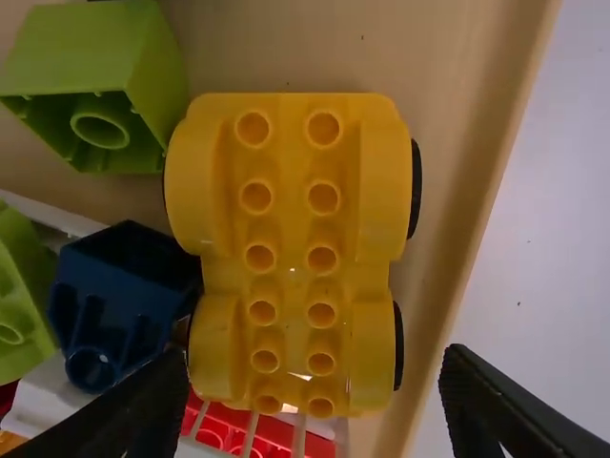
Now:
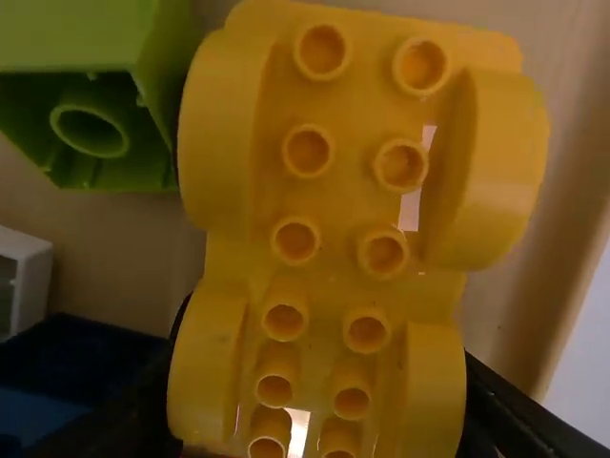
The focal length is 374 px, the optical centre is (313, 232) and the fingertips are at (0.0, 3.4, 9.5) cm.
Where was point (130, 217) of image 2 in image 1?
[135, 194]
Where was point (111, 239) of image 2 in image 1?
[123, 211]
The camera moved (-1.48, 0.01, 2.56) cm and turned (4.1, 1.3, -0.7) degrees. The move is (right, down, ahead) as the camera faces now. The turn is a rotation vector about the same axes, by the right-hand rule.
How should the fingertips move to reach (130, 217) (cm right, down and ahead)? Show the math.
Same point in image 1: (135, 194)
Lens distortion: small
With the camera's turn undone = (135, 194) rotated by (-4.1, -1.3, 0.7) degrees = (126, 218)
Shift in x = 126 - 130 = -4 px, too small to triangulate
Depth ≈ 9.4 cm
Right of the camera = (x - centre x) · depth / focal length = (130 - 313) · 9.4 / 374 = -4.6 cm
Down from the camera = (y - centre y) · depth / focal length = (217 - 232) · 9.4 / 374 = -0.4 cm
From the fingertips = (right, down, depth) - fingertips = (-4.6, -0.4, 9.4) - (0.0, 3.4, 9.5) = (-4.6, -3.8, -0.1) cm
Between the fingers? no
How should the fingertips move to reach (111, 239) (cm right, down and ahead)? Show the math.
Same point in image 1: (123, 211)
Lens distortion: small
With the camera's turn undone = (123, 211) rotated by (-4.1, -1.3, 0.7) degrees = (113, 235)
Shift in y = 235 - 239 = -4 px, too small to triangulate
Depth ≈ 9.6 cm
Right of the camera = (x - centre x) · depth / focal length = (111 - 313) · 9.6 / 374 = -5.2 cm
Down from the camera = (y - centre y) · depth / focal length = (239 - 232) · 9.6 / 374 = 0.2 cm
From the fingertips = (right, down, depth) - fingertips = (-5.2, 0.2, 9.6) - (0.0, 3.4, 9.5) = (-5.2, -3.2, 0.1) cm
Between the fingers? no
